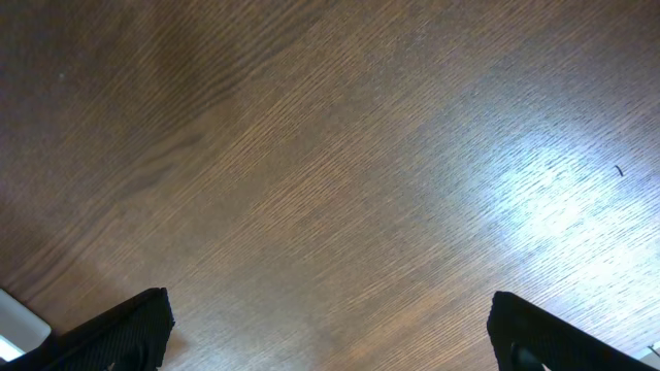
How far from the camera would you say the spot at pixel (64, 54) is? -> The spot at pixel (64, 54) sits 9 in from the camera.
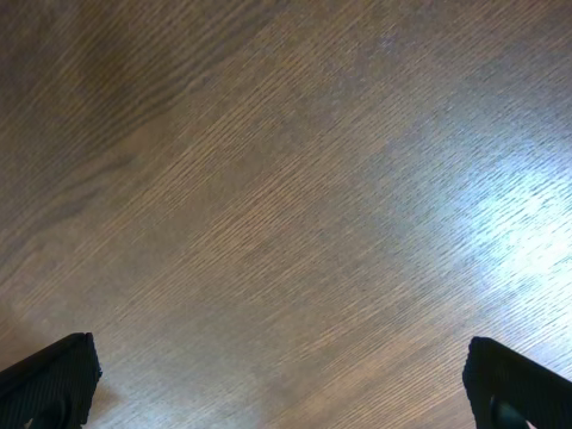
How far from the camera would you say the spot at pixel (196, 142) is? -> The spot at pixel (196, 142) sits 10 in from the camera.
